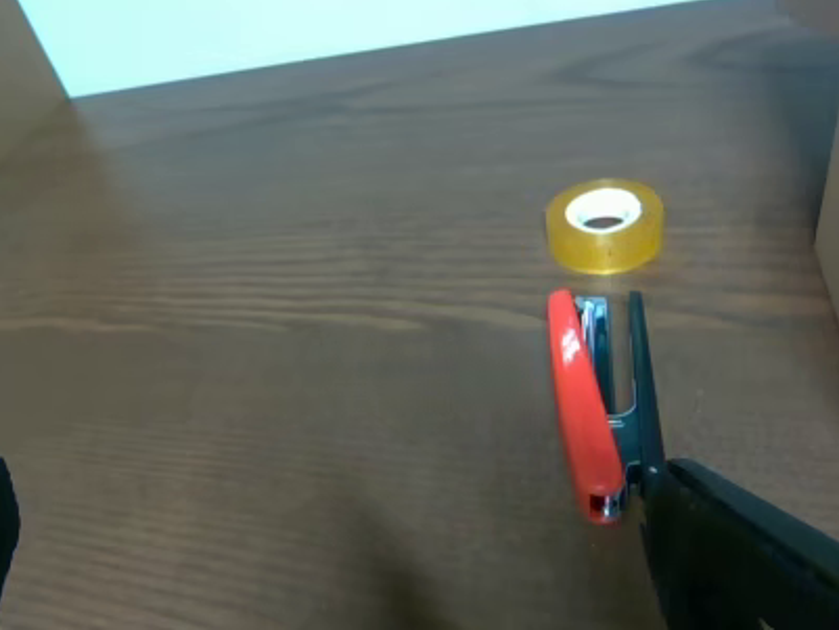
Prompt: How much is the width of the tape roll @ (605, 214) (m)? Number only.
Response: 0.053

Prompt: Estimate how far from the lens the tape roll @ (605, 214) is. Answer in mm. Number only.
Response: 342

